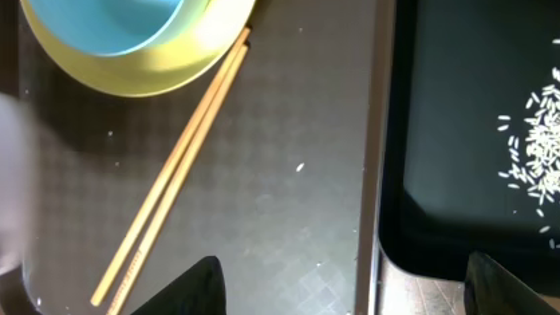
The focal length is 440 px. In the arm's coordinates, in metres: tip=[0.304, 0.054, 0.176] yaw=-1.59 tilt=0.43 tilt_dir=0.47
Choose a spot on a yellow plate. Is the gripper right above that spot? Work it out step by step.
Yellow plate: pixel (142, 74)
Where the gripper would land: (397, 175)
Gap right in the image: about -0.176 m
Gap up in the image: about 0.064 m
Image right, in the arm's axes = (cos(yaw), sin(yaw)) = (cos(-1.59), sin(-1.59)) = (-0.019, -1.000)
Image up, in the arm's axes = (-sin(yaw), cos(yaw)) = (1.000, -0.019)
Move = gap right * image right + gap up * image up = -0.176 * (-0.019, -1.000) + 0.064 * (1.000, -0.019) = (0.067, 0.175) m
New position = tip + move = (0.304, 0.054) + (0.067, 0.175) = (0.371, 0.229) m
Length of the move = sqrt(0.067^2 + 0.175^2) = 0.187 m
Lined up (within 0.02 m)? 0.187 >= 0.02, so no
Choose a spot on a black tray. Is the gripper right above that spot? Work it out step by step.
Black tray: pixel (484, 6)
Where the gripper would land: (397, 175)
Gap right in the image: about 0.050 m
Gap up in the image: about 0.102 m
Image right, in the arm's axes = (cos(yaw), sin(yaw)) = (cos(-1.59), sin(-1.59)) = (-0.019, -1.000)
Image up, in the arm's axes = (-sin(yaw), cos(yaw)) = (1.000, -0.019)
Move = gap right * image right + gap up * image up = 0.050 * (-0.019, -1.000) + 0.102 * (1.000, -0.019) = (0.101, -0.052) m
New position = tip + move = (0.304, 0.054) + (0.101, -0.052) = (0.405, 0.002) m
Length of the move = sqrt(0.101^2 + (-0.052)^2) = 0.114 m
Lined up (within 0.02 m)? 0.114 >= 0.02, so no
